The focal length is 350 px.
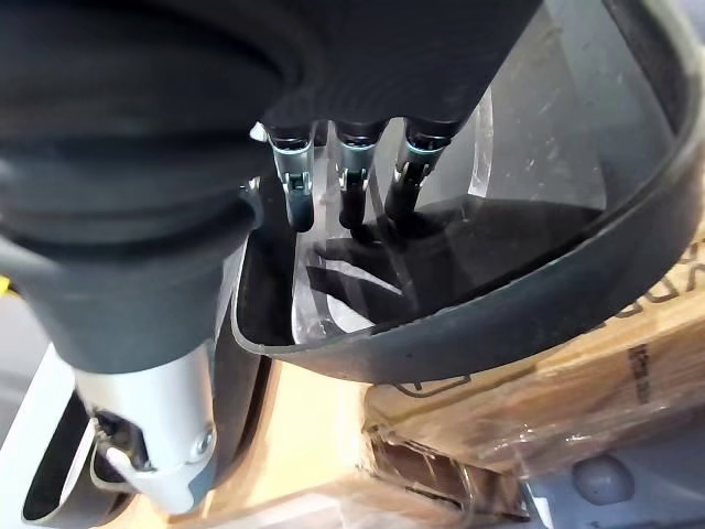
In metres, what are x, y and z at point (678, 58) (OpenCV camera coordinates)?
(0.088, -0.057, 0.087)

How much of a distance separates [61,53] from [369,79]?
4.7 centimetres

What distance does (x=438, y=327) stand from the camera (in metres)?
0.085

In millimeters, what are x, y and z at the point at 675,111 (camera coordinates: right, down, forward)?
(92, -46, 93)

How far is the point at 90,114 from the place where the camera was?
3.9cm

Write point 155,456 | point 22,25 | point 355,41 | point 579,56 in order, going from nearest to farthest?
1. point 22,25
2. point 355,41
3. point 155,456
4. point 579,56

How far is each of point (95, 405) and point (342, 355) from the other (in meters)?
0.059

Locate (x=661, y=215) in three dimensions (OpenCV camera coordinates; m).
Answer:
(0.067, -0.014, 0.071)

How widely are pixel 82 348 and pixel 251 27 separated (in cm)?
5.7

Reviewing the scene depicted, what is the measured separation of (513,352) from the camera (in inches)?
3.55

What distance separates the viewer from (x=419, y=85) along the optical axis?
6.8 centimetres

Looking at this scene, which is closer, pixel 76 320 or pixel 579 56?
pixel 76 320

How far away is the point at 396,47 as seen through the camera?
0.057 m

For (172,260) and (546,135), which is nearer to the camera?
(172,260)

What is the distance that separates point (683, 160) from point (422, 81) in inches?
2.13

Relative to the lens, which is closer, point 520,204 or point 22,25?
point 22,25

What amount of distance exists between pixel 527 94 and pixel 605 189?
0.055 metres

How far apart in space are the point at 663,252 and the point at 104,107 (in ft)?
0.361

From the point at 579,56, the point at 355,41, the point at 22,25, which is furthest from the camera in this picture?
the point at 579,56

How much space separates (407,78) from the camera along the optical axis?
0.065 meters

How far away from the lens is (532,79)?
0.459 feet

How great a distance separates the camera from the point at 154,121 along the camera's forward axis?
1.67 inches

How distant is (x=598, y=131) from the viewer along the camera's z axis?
117 mm
